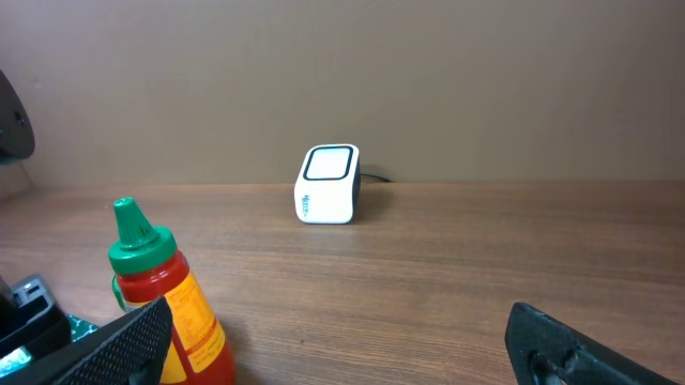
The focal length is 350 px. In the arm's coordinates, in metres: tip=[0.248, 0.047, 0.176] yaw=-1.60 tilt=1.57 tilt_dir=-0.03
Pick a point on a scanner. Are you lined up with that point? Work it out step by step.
Scanner: pixel (326, 185)
Going straight down, the gripper lands: below the picture
Gap right in the picture ≈ -0.036 m
Gap up in the picture ≈ 0.396 m
Picture right, in the arm's axes = (cos(yaw), sin(yaw)) = (cos(-1.60), sin(-1.60)) = (-0.029, -1.000)
Picture up, in the arm's axes = (-sin(yaw), cos(yaw)) = (1.000, -0.029)
Move = gap right × picture right + gap up × picture up = -0.036 × (-0.029, -1.000) + 0.396 × (1.000, -0.029) = (0.397, 0.025) m
New position = tip + move = (0.248, 0.047) + (0.397, 0.025) = (0.645, 0.072) m
Distance to move = √(0.397² + 0.025²) = 0.398 m
Lined up (within 0.02 m)? 0.398 ≥ 0.02, so no
